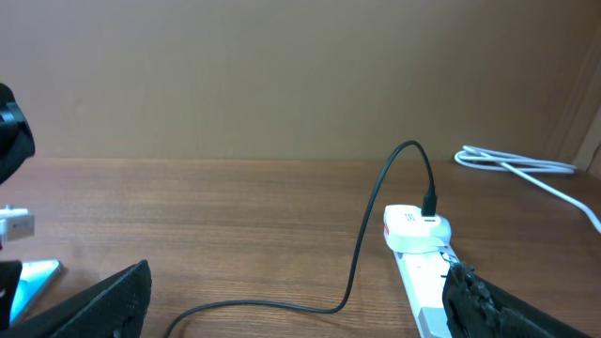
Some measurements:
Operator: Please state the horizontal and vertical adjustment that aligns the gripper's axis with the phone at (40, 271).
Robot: left 28.9cm and down 17.5cm
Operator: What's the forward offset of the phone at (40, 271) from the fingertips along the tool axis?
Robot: about 18.5cm
